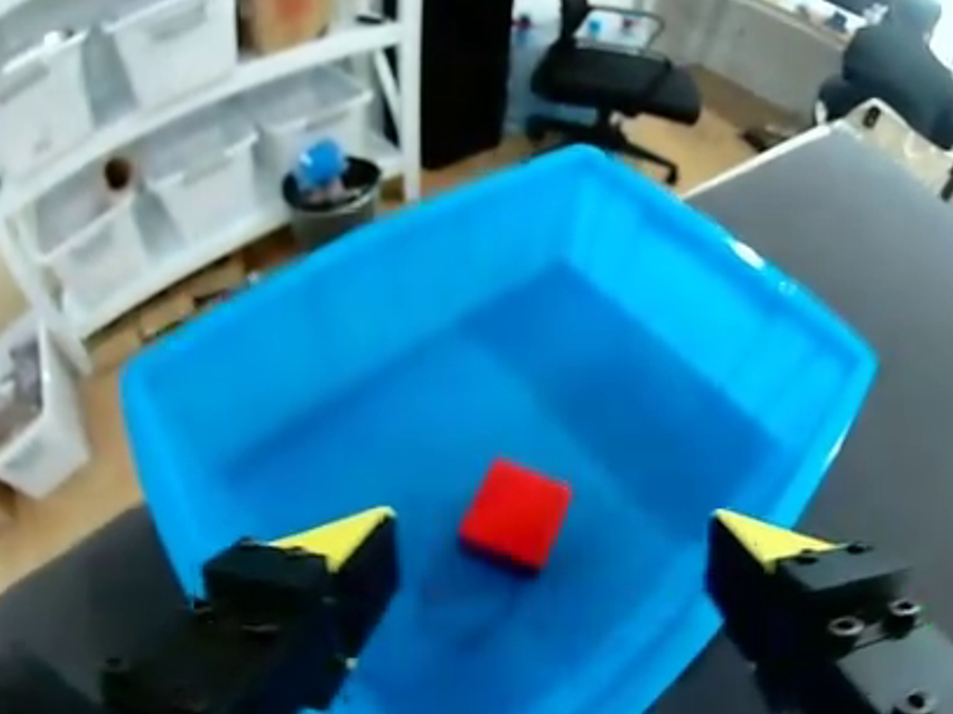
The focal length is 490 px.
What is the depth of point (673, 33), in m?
2.467
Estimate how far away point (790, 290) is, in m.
0.184
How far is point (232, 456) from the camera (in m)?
0.167
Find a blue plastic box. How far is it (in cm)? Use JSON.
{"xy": [554, 320], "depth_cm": 24.5}
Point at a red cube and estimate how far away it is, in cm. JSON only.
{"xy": [517, 514], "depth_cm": 15.2}
